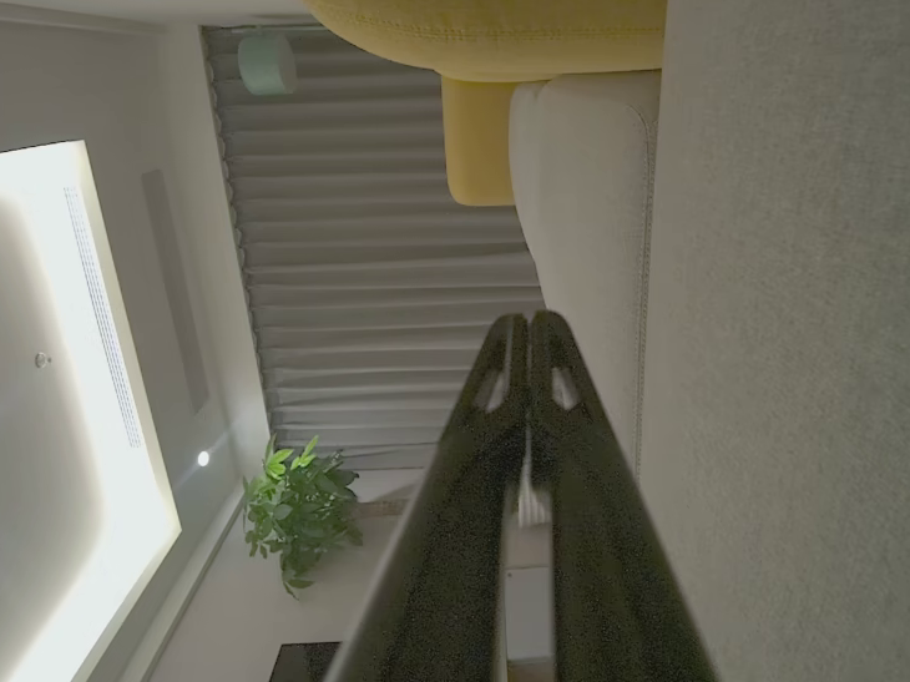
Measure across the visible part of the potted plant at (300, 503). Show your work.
True size ≈ 75.6 cm
Opposite edges: (298, 455), (306, 587)
Apparent size = √((306 - 298)² + (587 - 455)²) = 132 px
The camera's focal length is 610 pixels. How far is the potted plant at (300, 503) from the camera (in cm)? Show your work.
Distance from the camera = focal length × true size / apparent size = 610 × 75.6 / 132 = 349.4 cm
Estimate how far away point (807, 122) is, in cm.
21.0
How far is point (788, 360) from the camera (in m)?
0.23
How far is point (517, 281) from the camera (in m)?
4.15
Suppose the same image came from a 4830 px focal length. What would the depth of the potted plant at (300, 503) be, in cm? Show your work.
Distance from the camera = focal length × true size / apparent size = 4830 × 75.6 / 132 = 2766.3 cm
